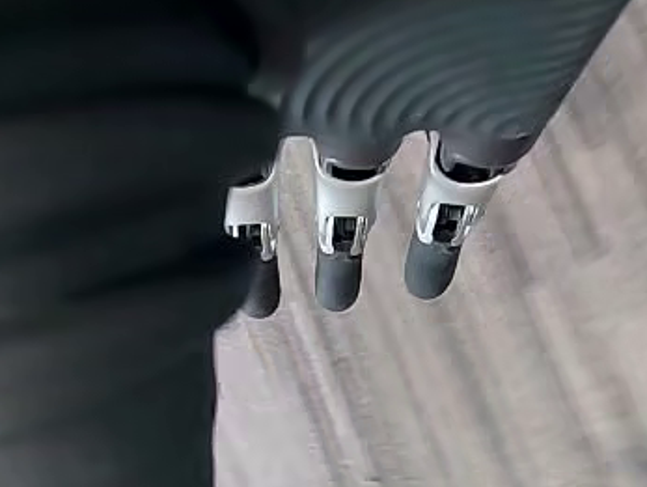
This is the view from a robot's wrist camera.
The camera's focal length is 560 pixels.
Compute the depth difference, point 491,370 minus point 293,62. [centimeters] Number only.
53

Compute the depth difference, point 455,71 minus point 94,68. [centimeters] Number only.
4

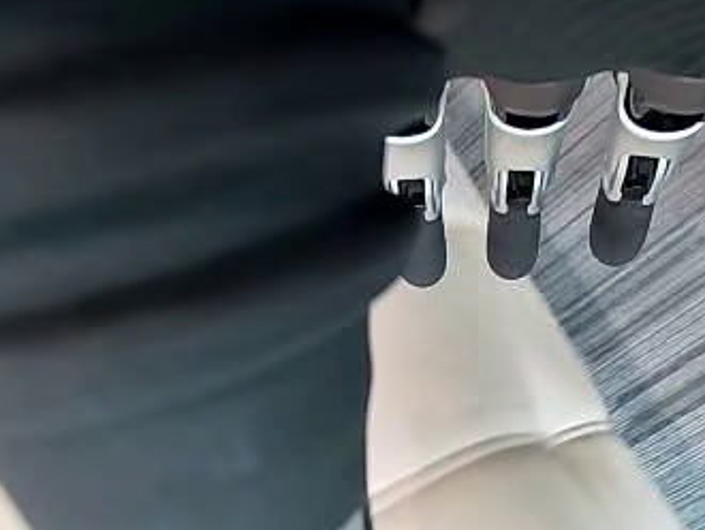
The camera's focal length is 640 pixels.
Compute the depth difference, point 682,223 minus point 633,137. [centimeters] Number only.
41

Compute the depth difference, point 695,456 minus point 244,97. [centimeters] Number only.
48

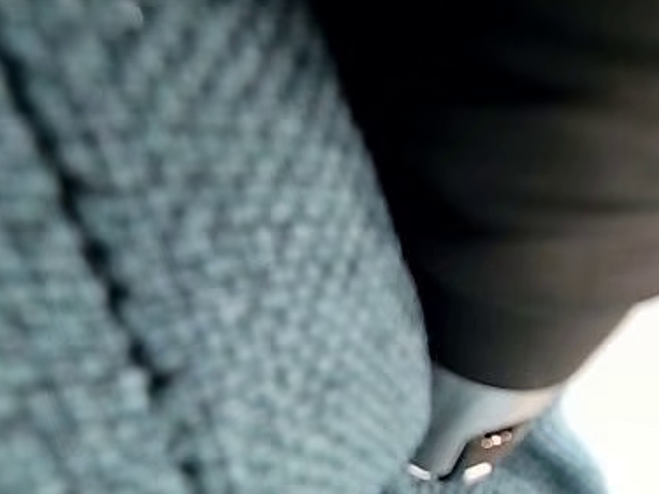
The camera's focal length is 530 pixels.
Compute the depth difference, point 559,338 minus point 178,480. [centimeters] Number only.
2

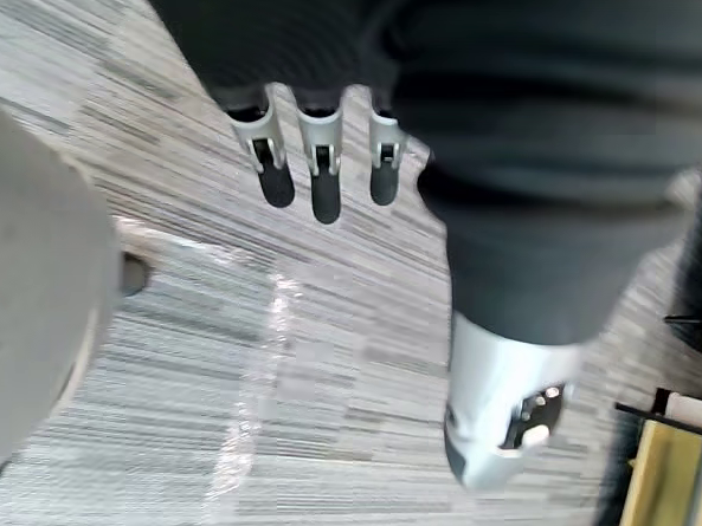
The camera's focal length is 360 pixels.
Compute the depth difference, point 308,518 minus point 192,453. [centimeters] Number only.
11

